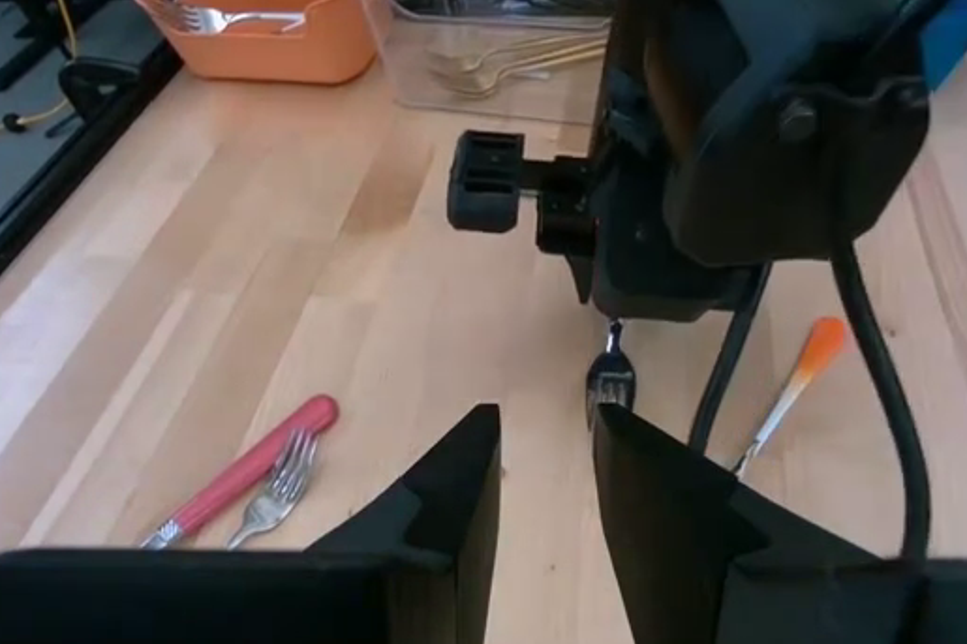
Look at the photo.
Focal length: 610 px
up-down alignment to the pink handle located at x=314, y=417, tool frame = 10.8cm down.
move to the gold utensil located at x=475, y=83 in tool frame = 2.1cm left, 6.8cm up and 42.2cm forward.
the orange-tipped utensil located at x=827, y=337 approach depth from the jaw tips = 21.5cm.
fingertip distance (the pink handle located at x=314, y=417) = 24.8cm.
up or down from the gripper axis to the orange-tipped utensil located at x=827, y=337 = Down.
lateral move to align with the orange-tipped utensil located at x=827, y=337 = 17.6cm right.
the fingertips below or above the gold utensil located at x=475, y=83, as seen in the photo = Below.
